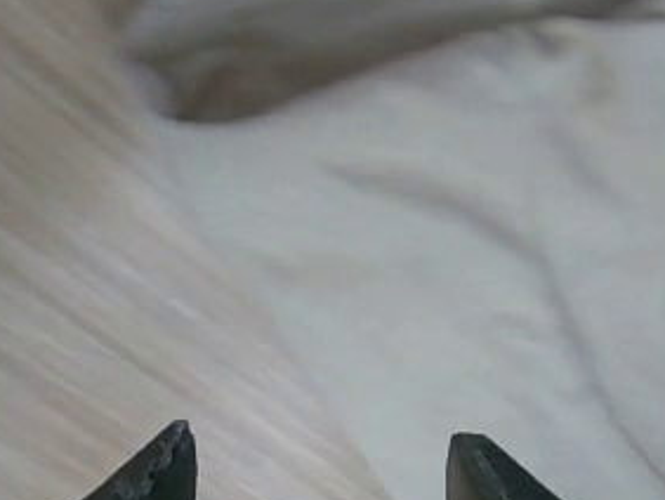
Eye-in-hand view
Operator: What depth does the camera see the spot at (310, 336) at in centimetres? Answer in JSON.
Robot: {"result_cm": 26.5}
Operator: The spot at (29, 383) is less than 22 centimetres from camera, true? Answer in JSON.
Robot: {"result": false}
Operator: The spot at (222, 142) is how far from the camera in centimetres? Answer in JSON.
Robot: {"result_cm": 24.3}
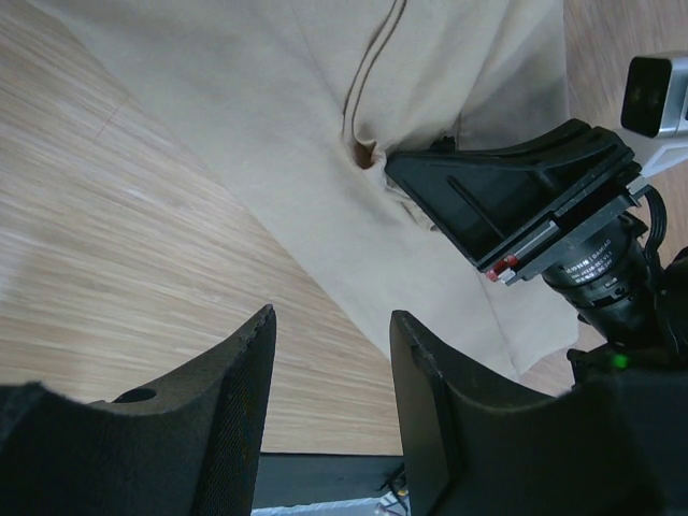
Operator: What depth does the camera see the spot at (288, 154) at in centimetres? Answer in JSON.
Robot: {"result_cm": 23.4}
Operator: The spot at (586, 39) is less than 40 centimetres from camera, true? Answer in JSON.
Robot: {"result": true}
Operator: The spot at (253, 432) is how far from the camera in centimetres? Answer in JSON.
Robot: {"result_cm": 10.1}
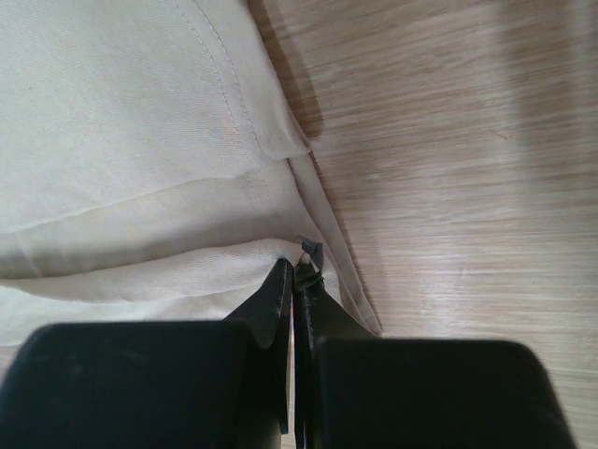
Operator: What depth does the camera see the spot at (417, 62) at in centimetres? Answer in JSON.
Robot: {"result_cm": 11.0}
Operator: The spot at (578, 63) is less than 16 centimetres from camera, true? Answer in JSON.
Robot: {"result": true}
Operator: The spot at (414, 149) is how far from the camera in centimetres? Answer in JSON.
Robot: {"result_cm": 12.8}
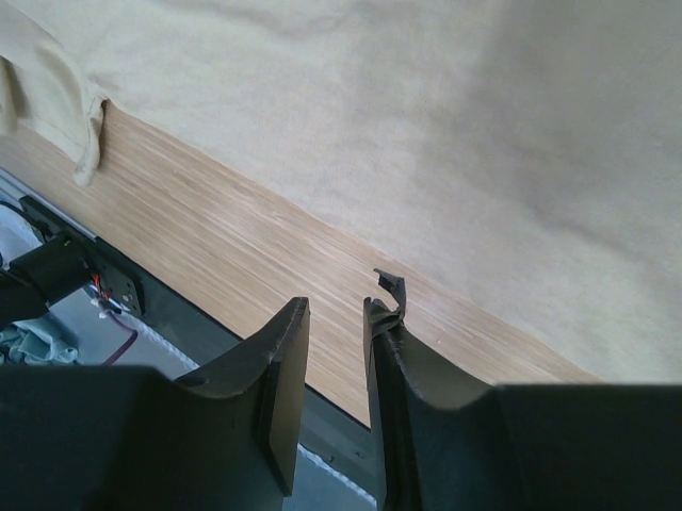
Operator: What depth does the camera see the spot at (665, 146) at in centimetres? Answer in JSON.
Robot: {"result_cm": 13.9}
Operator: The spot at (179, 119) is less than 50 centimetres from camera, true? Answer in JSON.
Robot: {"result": true}
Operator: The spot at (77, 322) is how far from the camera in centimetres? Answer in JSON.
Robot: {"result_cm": 68.3}
